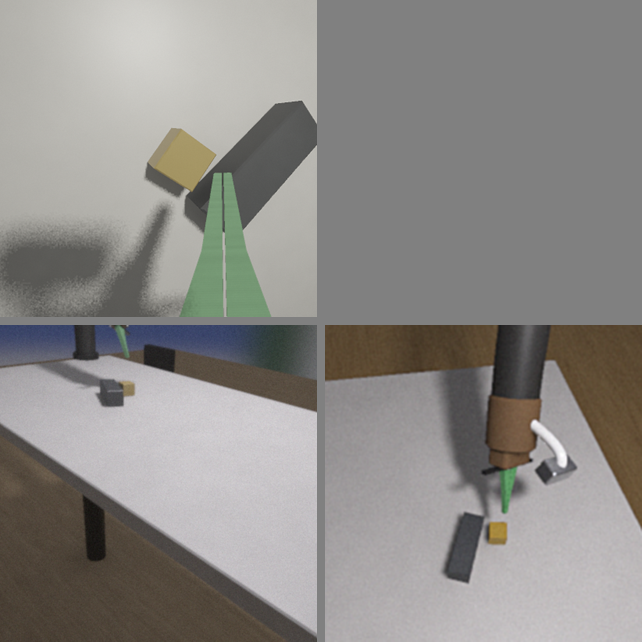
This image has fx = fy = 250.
Input: Can you measure the cube near (182, 158) to the block near (263, 159)? Give it in centimetres.
Output: About 5.7 cm apart.
Input: Who's closer to the camera, the spot at pixel (261, 228) or the spot at pixel (12, 86)?
Output: It's the spot at pixel (12, 86).
Input: the depth at the cube near (182, 158)? Give it in centimetres.
Output: About 16.2 cm from the camera.
Input: The block near (263, 159) nearer to the lens than the spot at pixel (289, 206)? (yes/no)
Output: yes
Input: I want to know how far the spot at pixel (302, 175) is from the camera. Give it in centimetres.
Output: Its depth is about 21.4 cm.
